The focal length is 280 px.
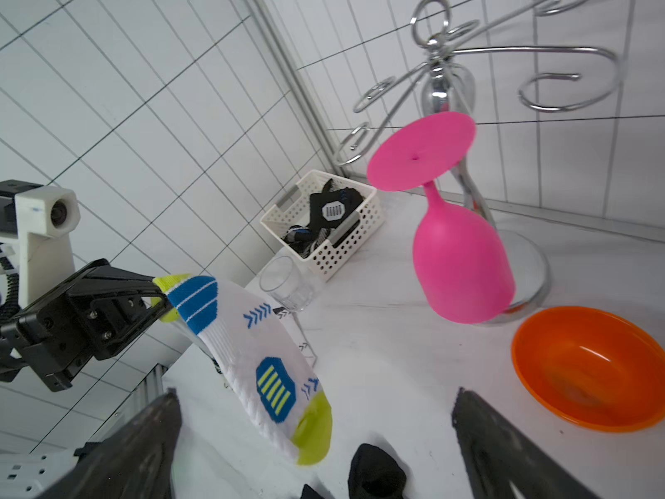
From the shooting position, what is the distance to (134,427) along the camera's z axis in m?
0.07

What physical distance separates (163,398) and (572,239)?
51.9cm

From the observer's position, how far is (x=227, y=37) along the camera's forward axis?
61.0 centimetres

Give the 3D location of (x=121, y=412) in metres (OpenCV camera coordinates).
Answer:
(-0.530, 0.383, 0.665)

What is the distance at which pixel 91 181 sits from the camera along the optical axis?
535 mm

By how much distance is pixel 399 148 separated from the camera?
0.22 metres

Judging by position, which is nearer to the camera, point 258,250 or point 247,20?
point 247,20

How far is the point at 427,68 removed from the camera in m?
0.26

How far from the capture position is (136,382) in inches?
27.42

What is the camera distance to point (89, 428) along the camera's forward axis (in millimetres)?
660

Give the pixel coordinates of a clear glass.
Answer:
[287, 285]

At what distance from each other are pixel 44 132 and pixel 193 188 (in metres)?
0.27

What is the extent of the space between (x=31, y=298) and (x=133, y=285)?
6.8 centimetres

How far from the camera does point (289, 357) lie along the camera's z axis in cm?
25.4

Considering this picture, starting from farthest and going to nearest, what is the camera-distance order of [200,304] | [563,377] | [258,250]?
[258,250] > [563,377] > [200,304]

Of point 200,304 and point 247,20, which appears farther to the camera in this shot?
point 247,20

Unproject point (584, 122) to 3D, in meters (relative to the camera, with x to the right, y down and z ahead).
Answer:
(0.316, -0.149, 0.374)
